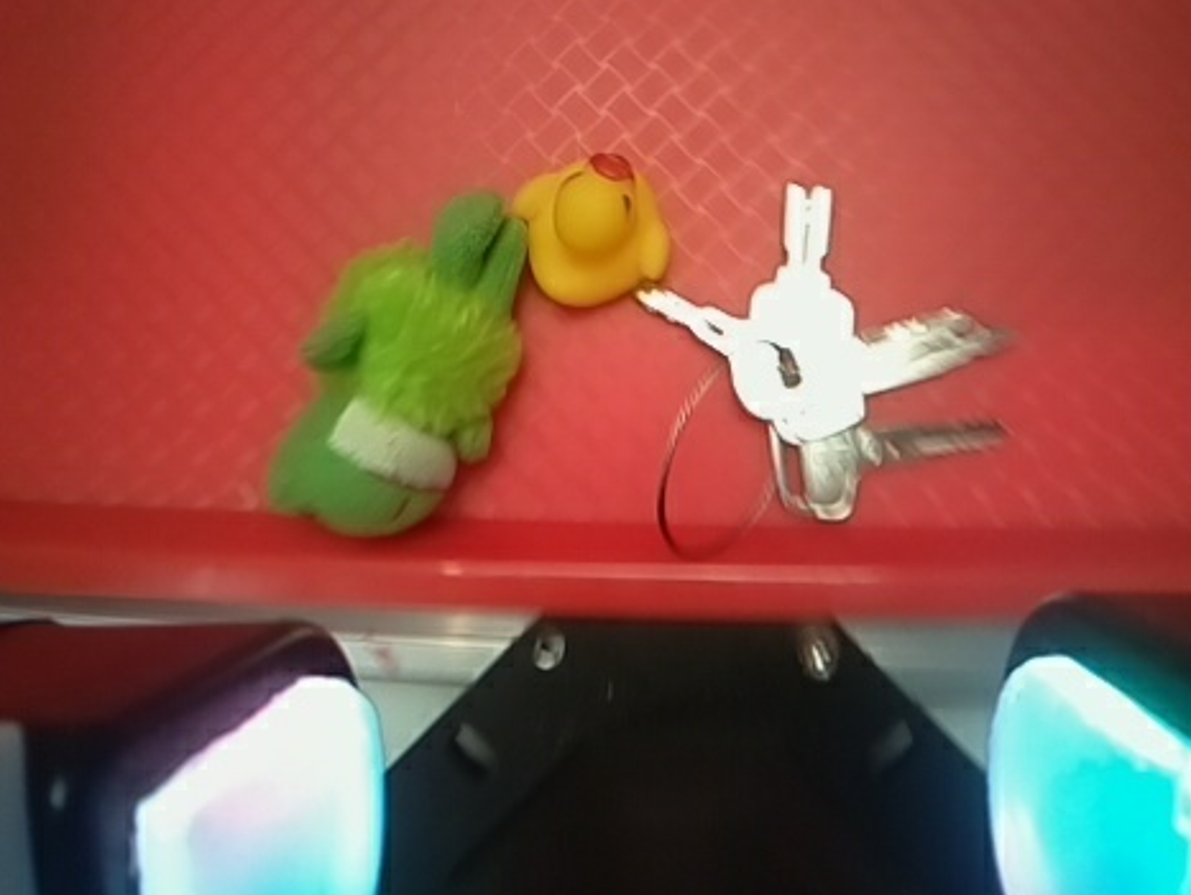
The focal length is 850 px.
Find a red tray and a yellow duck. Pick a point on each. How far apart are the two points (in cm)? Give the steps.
Red tray: at (1074, 8), depth ~ 20.4 cm
Yellow duck: at (599, 239), depth ~ 17.8 cm
Offset in the image plane ~ 13.2 cm
Depth offset = 20.4 - 17.8 = 2.6 cm
Total distance = sqrt(offset in the image plane**2 + depth offset**2) = sqrt(13.2**2 + 2.6**2) = 13.5 cm
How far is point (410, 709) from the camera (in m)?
0.195
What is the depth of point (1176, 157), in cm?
20.2
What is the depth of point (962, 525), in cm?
19.8
